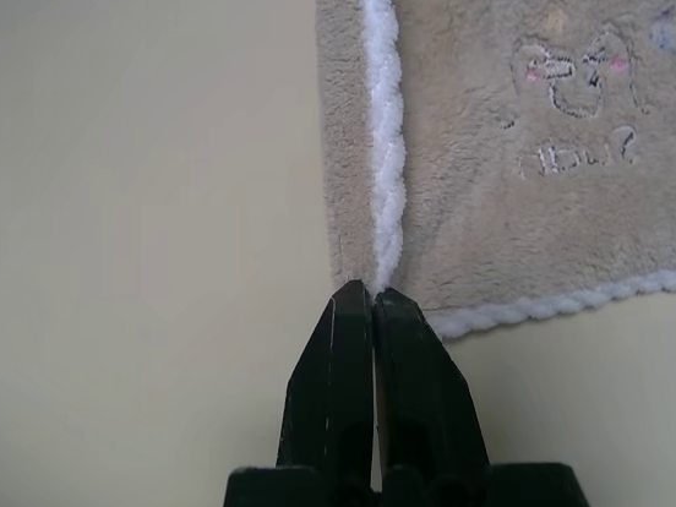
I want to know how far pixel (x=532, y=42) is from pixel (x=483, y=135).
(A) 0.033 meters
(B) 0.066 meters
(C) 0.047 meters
A
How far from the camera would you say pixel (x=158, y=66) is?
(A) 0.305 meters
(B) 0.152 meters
B
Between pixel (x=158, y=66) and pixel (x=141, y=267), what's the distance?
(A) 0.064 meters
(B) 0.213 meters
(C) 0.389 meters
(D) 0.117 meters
A
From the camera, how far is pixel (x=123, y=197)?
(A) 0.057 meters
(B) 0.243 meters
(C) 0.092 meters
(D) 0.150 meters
D
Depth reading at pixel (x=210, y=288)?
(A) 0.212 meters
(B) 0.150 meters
B
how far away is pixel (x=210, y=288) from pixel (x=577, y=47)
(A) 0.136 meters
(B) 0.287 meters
A
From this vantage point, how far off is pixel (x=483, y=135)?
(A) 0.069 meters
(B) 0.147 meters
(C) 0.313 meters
B
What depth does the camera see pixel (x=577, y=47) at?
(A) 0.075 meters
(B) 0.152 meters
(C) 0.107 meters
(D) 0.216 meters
B
